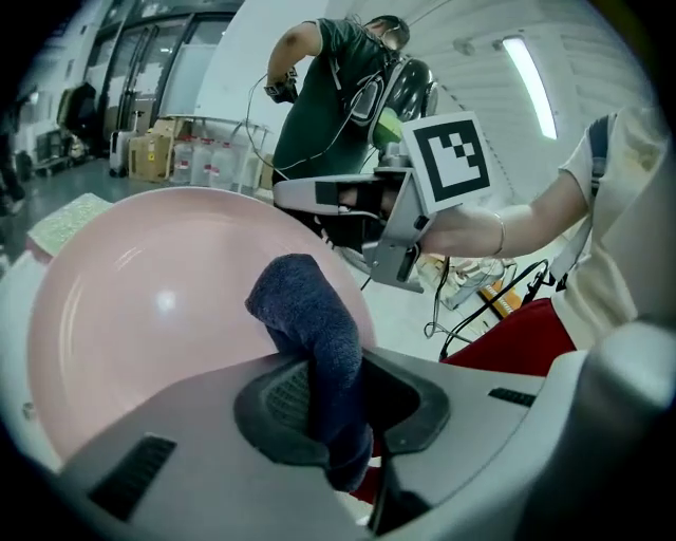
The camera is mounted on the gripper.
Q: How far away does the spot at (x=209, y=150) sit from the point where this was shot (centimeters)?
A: 121.5 cm
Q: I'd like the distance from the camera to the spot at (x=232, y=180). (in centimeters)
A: 152.9 cm
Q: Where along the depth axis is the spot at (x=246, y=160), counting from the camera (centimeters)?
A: 132.7 cm
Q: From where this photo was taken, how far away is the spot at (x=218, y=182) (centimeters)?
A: 141.0 cm
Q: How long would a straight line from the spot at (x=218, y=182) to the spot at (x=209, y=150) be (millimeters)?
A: 371 mm
